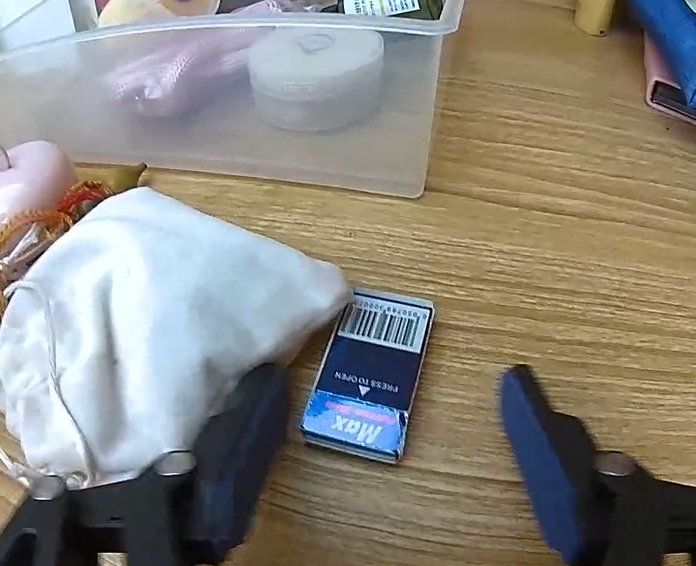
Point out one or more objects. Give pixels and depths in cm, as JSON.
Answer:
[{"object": "white cloth bag", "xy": [156, 318], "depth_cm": 10.6}, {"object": "small blue box", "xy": [373, 374], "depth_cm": 11.9}]

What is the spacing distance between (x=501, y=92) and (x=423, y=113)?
4.16 inches

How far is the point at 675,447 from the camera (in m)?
0.101

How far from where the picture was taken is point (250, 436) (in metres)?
0.087

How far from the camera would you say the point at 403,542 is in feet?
0.322

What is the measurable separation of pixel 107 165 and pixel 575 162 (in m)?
0.220

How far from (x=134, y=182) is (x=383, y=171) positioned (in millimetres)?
106

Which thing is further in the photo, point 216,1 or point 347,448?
point 216,1

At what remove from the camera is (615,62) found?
0.770 ft

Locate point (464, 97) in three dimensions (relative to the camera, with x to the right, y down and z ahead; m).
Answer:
(0.057, -0.093, 0.210)

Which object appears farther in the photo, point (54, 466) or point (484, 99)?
point (484, 99)

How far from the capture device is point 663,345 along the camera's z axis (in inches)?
4.76

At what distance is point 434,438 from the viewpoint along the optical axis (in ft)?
0.374

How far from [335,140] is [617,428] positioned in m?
0.130

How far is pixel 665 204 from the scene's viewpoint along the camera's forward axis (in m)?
0.158

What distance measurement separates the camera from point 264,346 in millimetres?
110

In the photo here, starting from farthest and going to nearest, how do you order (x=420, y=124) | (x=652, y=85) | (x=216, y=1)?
(x=216, y=1), (x=652, y=85), (x=420, y=124)

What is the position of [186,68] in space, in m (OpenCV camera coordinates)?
(-0.058, -0.073, 0.139)
